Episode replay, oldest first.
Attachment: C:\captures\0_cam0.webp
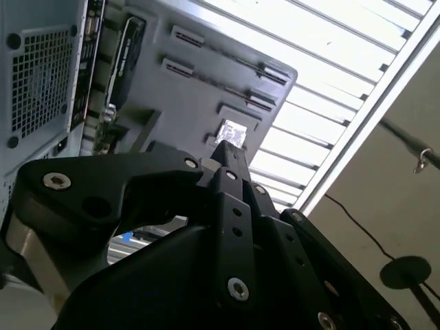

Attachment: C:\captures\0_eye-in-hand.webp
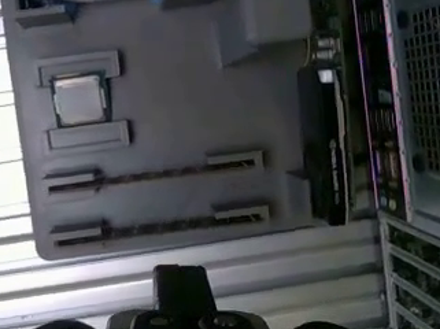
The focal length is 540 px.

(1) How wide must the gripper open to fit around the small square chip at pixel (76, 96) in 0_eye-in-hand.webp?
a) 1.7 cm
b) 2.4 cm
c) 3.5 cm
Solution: c
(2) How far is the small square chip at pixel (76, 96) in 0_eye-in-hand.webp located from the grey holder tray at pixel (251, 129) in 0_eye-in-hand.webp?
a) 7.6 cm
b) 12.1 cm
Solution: b
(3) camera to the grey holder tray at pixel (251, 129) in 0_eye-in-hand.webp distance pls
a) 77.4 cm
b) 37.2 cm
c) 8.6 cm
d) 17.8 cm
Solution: b
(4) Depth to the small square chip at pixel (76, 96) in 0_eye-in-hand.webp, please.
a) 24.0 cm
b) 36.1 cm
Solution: b
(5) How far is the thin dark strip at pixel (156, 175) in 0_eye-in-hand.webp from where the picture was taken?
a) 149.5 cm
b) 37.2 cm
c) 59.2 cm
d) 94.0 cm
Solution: b
